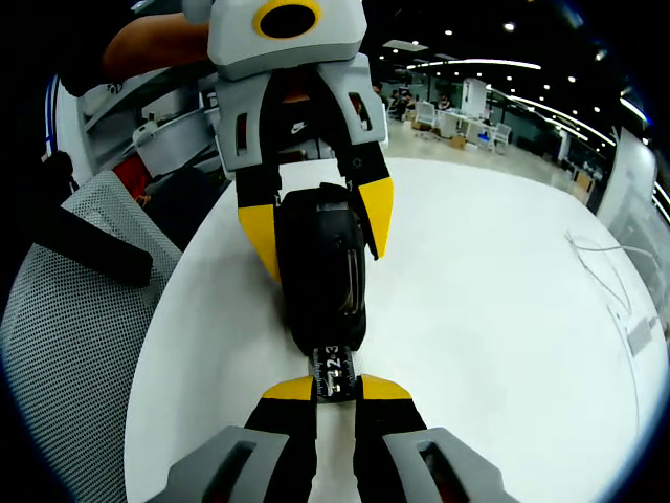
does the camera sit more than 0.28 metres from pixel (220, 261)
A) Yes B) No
B)
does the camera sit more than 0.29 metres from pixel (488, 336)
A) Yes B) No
B)
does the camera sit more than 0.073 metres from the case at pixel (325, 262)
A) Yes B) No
A)
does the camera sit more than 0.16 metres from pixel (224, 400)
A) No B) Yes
A)
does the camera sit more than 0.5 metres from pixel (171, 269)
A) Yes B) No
B)
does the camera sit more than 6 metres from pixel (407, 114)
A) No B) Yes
A)
